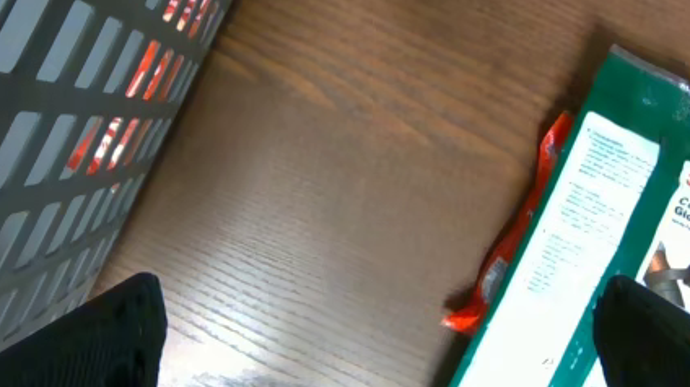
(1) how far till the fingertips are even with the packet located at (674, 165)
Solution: 213 mm
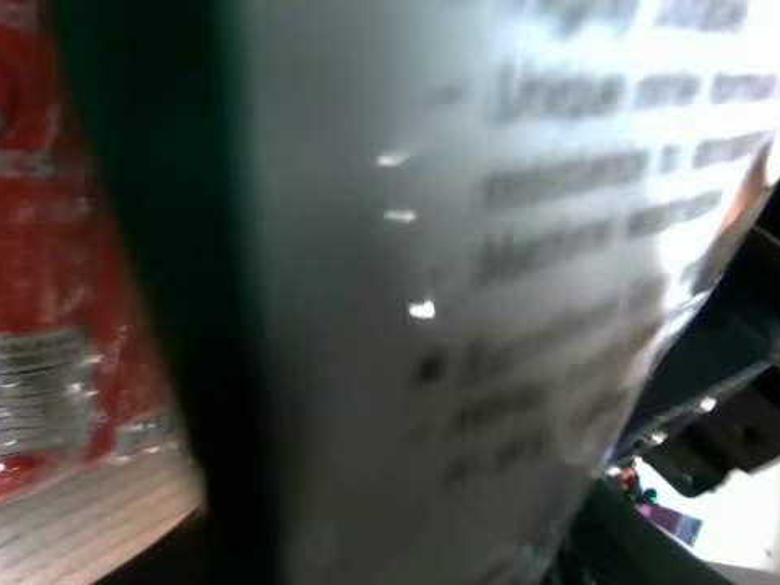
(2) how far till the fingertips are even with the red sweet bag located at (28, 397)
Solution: 25 mm
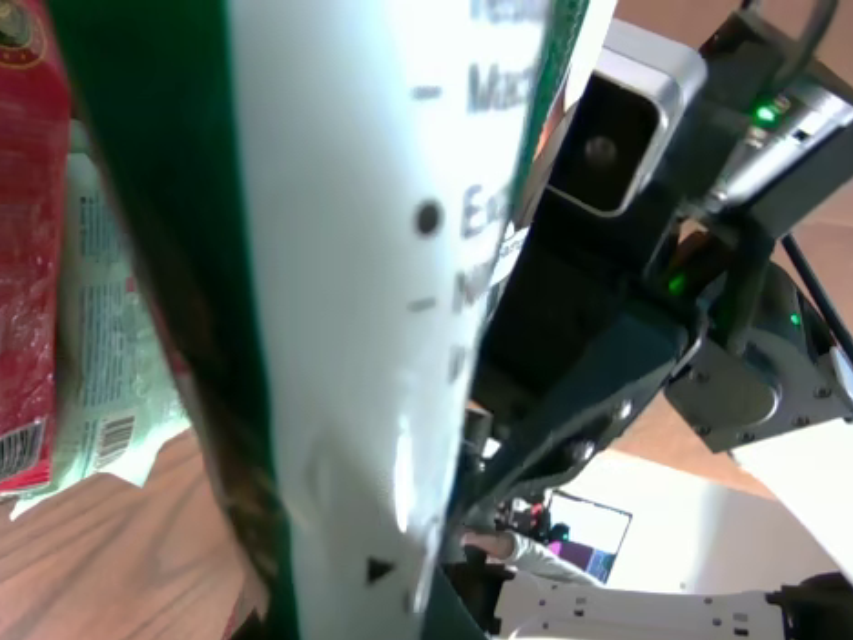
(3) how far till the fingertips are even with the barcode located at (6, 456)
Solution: 59 mm
